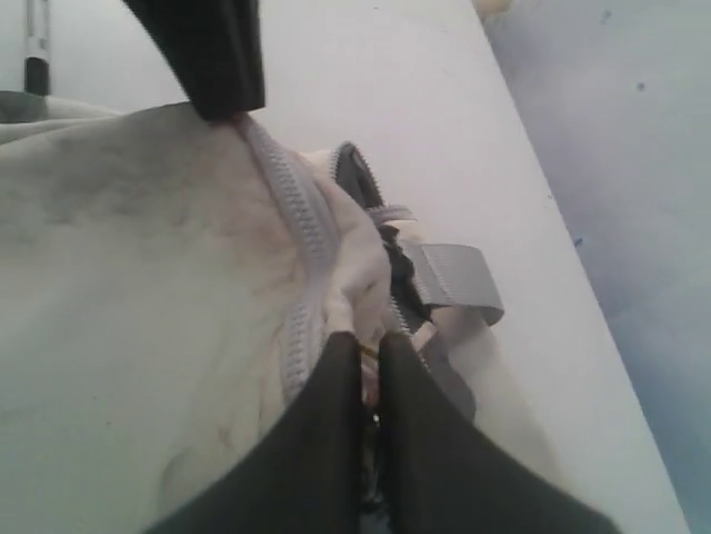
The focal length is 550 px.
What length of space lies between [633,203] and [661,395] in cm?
15.4

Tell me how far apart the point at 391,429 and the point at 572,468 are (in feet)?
1.05

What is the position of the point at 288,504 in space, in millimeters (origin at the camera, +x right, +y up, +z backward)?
(-7, -29, -62)

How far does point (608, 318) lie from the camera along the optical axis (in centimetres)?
48.0

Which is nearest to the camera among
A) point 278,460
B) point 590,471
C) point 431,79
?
point 278,460

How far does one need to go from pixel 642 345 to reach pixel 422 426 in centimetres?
43.9

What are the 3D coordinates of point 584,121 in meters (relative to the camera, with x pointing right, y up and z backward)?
(0.206, 0.108, -0.492)

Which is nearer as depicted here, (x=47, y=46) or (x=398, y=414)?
(x=398, y=414)

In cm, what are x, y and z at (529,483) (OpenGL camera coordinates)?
(2.1, -2.8, -6.5)

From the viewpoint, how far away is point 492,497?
0.06 meters

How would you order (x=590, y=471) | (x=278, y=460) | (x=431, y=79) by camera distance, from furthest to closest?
(x=431, y=79) > (x=590, y=471) > (x=278, y=460)

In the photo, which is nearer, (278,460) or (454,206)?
(278,460)

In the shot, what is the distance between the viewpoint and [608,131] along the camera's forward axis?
46.7 centimetres

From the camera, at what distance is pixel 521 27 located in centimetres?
56.6

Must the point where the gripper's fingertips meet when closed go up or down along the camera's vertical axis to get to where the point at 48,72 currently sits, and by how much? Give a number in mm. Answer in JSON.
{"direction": "up", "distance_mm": 148}

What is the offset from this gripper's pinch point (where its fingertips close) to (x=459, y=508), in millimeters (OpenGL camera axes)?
(10, 5, 61)

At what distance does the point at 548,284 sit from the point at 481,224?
6.9 centimetres

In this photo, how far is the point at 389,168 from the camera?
0.43 metres

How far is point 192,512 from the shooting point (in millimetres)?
61

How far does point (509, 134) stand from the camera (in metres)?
0.51

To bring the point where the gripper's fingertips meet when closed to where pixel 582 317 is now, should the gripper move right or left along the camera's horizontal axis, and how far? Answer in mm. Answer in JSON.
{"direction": "right", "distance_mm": 174}

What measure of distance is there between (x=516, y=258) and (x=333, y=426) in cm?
37.5

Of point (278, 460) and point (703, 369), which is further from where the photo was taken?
point (703, 369)

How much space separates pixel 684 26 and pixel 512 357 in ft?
0.87

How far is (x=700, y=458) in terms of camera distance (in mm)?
409

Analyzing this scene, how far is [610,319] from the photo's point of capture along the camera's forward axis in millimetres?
479

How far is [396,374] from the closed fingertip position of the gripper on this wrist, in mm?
27
